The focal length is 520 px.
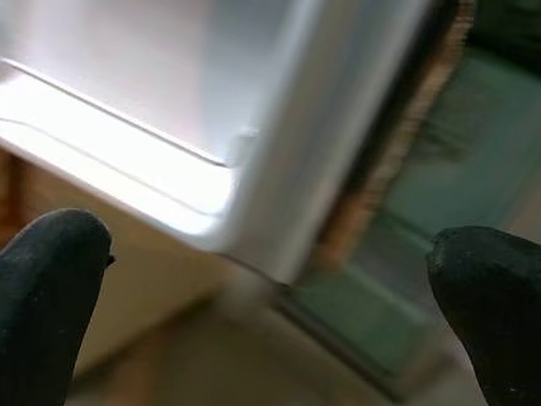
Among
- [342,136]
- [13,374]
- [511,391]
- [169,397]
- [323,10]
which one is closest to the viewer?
[13,374]

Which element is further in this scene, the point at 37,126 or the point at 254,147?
the point at 37,126

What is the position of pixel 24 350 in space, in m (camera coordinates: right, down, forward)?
(-0.032, 0.019, 0.064)

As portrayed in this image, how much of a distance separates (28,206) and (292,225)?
0.376 metres

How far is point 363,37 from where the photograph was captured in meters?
0.294

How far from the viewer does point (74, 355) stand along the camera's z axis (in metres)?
0.086

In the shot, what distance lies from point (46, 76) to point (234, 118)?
16.4 cm

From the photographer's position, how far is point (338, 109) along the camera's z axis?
313 millimetres

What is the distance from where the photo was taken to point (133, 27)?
34.7 centimetres

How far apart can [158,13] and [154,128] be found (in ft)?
0.265

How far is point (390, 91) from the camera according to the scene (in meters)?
0.319

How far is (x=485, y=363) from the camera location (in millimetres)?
92

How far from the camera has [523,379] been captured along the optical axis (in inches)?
3.24

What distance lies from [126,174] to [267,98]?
12.5 cm

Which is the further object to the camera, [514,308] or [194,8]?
[194,8]

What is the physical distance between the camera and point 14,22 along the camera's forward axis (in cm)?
36.4

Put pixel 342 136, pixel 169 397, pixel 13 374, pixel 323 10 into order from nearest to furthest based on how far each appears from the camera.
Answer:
pixel 13 374, pixel 323 10, pixel 342 136, pixel 169 397

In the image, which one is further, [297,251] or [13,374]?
[297,251]

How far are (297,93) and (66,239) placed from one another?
0.687ft

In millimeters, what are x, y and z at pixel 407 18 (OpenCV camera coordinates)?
(75, -103, 290)

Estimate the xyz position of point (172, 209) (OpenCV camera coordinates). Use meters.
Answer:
(-0.064, 0.004, 0.329)

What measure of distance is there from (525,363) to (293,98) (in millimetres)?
211

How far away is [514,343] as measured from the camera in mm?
83
